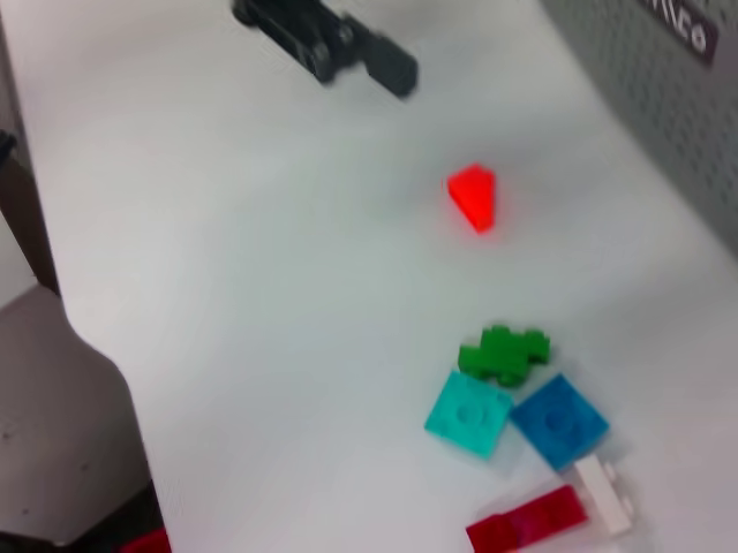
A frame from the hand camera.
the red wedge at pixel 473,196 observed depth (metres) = 0.36
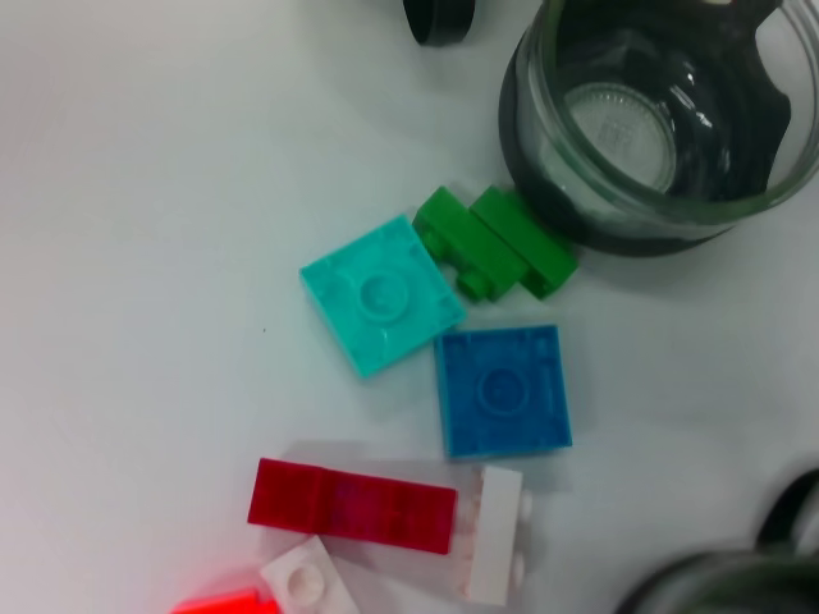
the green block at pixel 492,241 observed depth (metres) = 0.20
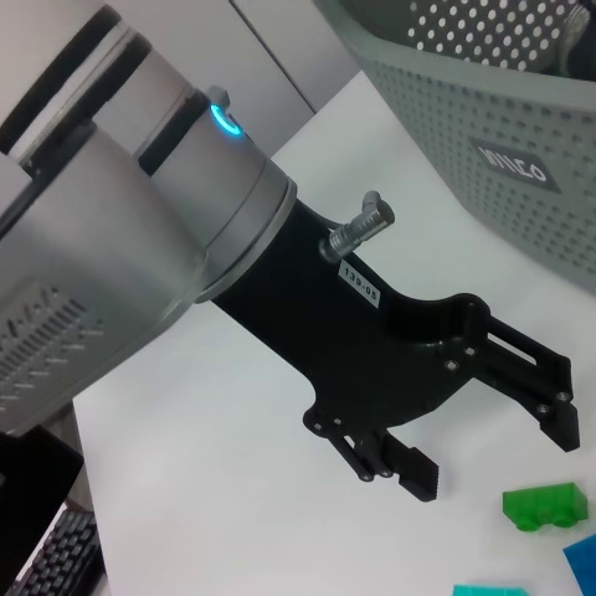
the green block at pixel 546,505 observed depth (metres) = 0.31
